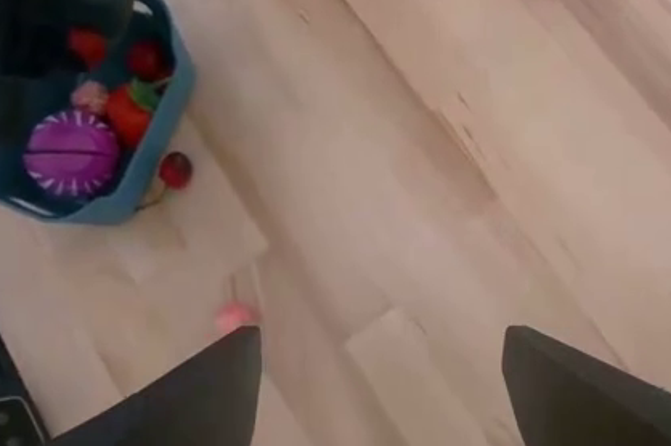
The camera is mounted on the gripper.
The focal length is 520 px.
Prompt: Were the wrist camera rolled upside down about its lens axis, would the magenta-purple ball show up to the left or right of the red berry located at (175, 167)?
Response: Right

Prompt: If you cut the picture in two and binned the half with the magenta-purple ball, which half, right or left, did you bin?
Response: Left

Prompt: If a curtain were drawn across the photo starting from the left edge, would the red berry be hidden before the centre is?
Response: Yes

